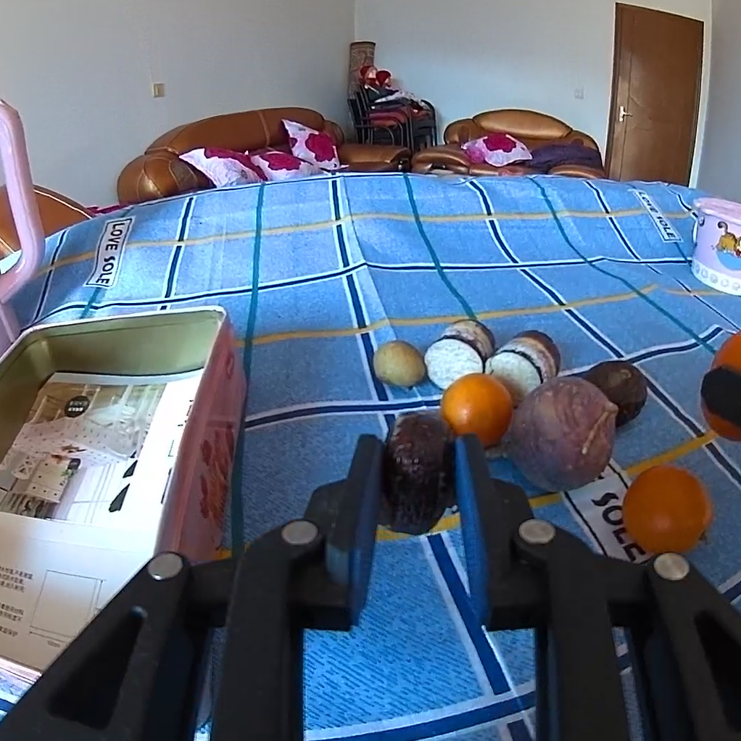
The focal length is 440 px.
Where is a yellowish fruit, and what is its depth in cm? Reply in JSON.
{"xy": [399, 364], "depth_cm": 23.6}
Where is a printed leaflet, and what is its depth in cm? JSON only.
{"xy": [62, 493], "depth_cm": 15.4}
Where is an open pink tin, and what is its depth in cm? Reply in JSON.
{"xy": [69, 457], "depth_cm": 17.5}
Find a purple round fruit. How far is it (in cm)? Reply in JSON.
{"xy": [563, 433], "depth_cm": 16.0}
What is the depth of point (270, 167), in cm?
233.3
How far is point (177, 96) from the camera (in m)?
2.21
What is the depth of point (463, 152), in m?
3.33
